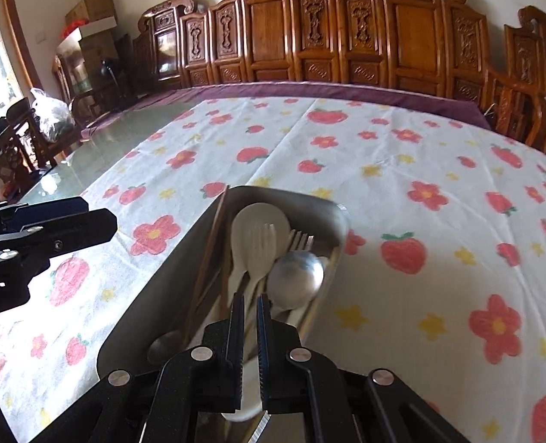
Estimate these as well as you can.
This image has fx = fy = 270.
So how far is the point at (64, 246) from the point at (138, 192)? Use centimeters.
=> From the point at (64, 246) to the point at (138, 192) it is 30.6 centimeters.
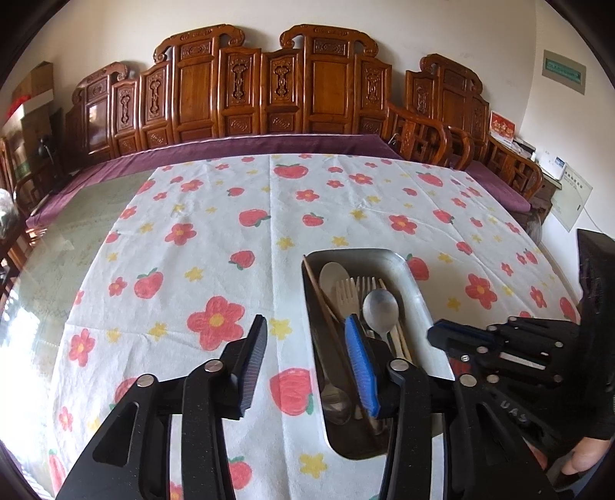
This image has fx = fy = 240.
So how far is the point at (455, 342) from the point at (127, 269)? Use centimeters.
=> From the point at (455, 342) to the point at (127, 269) it is 41.3 centimeters.
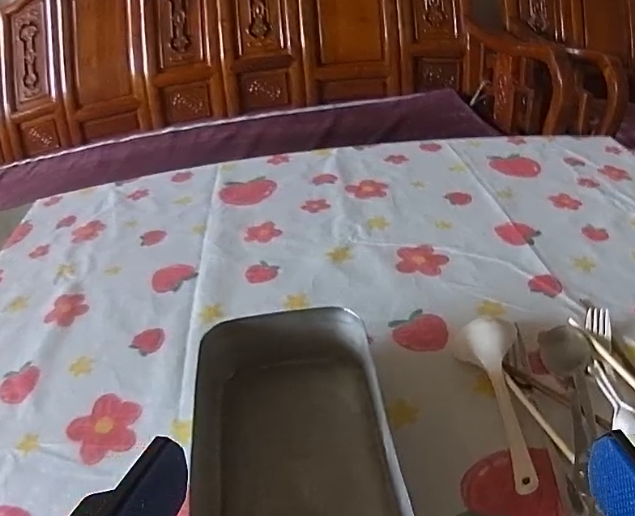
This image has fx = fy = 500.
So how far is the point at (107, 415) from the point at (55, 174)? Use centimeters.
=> From the point at (107, 415) to the point at (55, 174) it is 98.7 centimeters.
